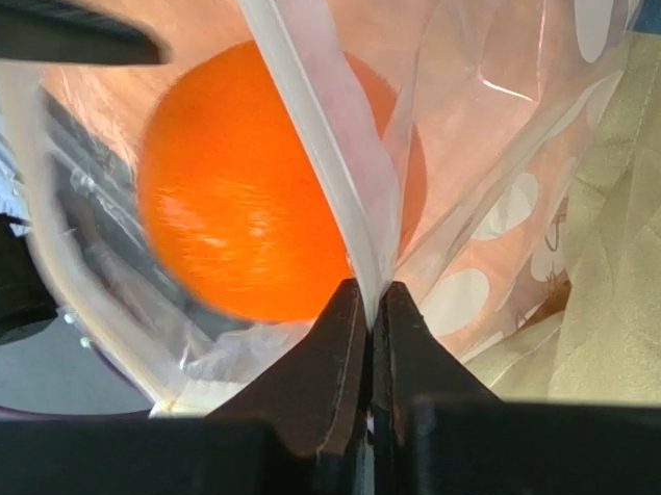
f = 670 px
**Between pixel x=645, y=308 and pixel x=81, y=57, which is at greater depth?**
pixel x=645, y=308

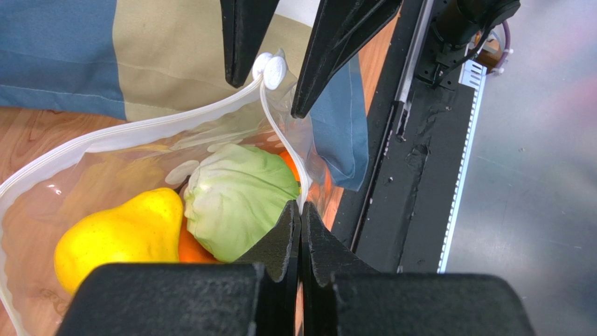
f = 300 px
**Between pixel x=272, y=178 and pixel x=167, y=28, which is at greater depth?**
pixel x=167, y=28

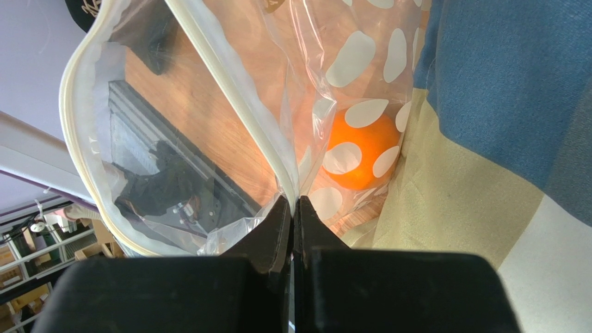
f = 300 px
**Between pixel x=45, y=44 and pixel x=477, y=65, which is at greater depth?**
pixel x=45, y=44

